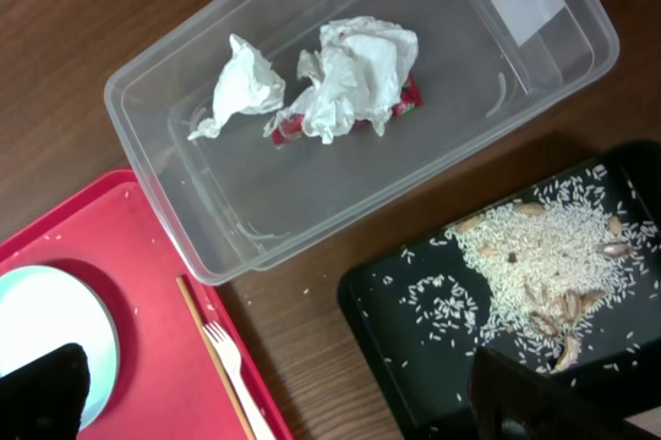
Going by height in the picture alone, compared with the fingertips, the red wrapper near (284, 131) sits higher.
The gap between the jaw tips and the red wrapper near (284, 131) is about 11 inches.
